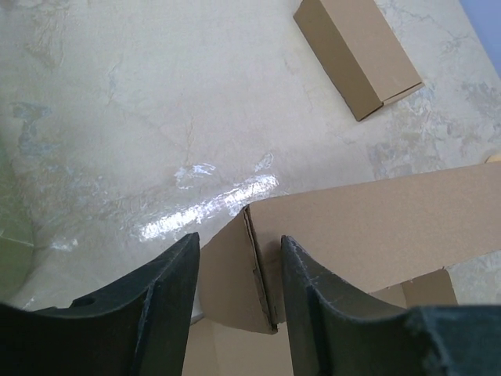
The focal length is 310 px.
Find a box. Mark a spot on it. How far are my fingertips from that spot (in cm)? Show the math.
Where the fingertips would meet: at (238, 241), depth ≈ 14.8 cm
Box: at (348, 34), depth ≈ 39.0 cm
Forward = object depth - fingertip depth = 39.0 - 14.8 = 24.2 cm
Right of the fingertips ≈ 12.8 cm
Down from the fingertips ≈ -22.5 cm
Straight-line distance = √(forward² + right² + down²) = √(24.2² + 12.8² + (-22.5)²) = 35.4 cm
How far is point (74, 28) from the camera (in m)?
0.32
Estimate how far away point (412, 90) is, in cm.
40.8
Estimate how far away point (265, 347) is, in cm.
31.4
